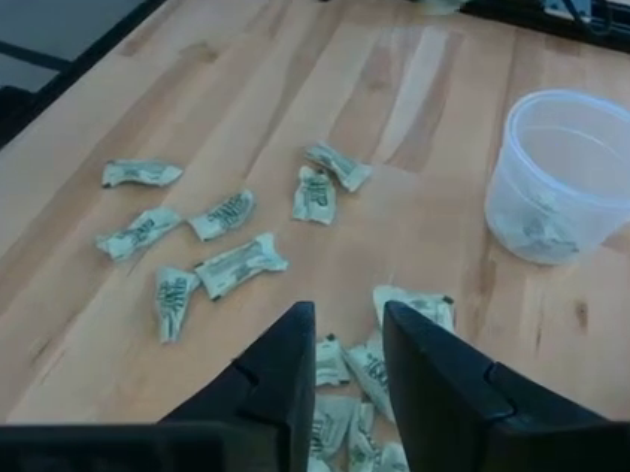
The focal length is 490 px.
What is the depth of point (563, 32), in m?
0.539
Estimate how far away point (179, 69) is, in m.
0.454
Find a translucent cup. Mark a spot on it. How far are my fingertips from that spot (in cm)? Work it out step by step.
Where the fingertips would meet: pixel (360, 329), depth ~ 10.9 cm
Translucent cup: pixel (587, 168), depth ~ 35.4 cm
Forward = object depth - fingertip depth = 35.4 - 10.9 = 24.5 cm
Right of the fingertips ~ 19.0 cm
Down from the fingertips ~ -7.6 cm
Total distance = sqrt(forward**2 + right**2 + down**2) = sqrt(24.5**2 + 19.0**2 + (-7.6)**2) = 31.9 cm
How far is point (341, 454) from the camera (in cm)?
25.6
